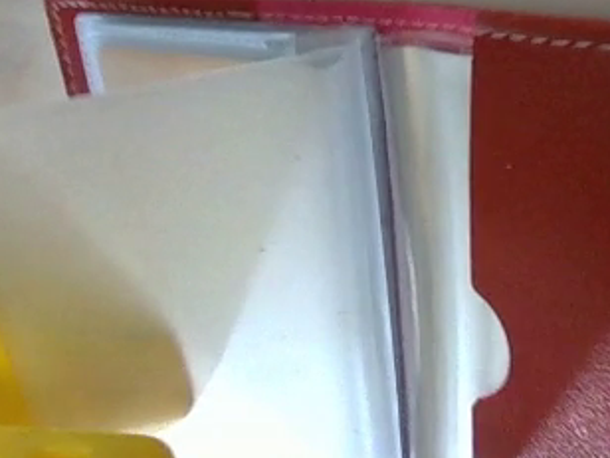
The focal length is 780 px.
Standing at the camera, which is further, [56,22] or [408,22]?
[56,22]

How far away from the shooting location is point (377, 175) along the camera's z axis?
11.9cm

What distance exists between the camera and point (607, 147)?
96 millimetres

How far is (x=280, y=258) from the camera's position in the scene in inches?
4.62

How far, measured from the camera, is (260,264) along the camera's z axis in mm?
117

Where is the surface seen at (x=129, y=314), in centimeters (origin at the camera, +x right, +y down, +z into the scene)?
(-2.5, 1.2, 11.6)

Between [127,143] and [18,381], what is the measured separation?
0.04 meters

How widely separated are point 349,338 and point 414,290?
0.52 inches

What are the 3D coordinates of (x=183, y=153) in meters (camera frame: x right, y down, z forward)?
(-0.016, -0.010, 0.107)

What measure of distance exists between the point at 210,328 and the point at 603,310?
57mm

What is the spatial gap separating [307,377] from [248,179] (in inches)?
1.41

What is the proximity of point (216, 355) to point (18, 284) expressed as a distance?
30mm

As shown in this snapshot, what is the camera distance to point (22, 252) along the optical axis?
109 millimetres

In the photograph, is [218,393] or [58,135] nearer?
[58,135]

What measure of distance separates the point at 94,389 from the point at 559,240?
0.236 ft

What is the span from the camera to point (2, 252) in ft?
0.35

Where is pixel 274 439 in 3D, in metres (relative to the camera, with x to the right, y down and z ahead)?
(-0.005, 0.035, 0.130)

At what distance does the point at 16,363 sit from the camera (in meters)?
0.12

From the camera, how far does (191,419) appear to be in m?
0.13

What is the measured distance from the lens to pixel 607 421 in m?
0.11

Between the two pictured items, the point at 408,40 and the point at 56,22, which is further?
the point at 56,22

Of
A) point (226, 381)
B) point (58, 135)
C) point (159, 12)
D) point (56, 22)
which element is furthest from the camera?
point (56, 22)

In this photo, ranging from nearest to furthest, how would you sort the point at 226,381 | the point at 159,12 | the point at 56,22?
the point at 226,381 → the point at 159,12 → the point at 56,22
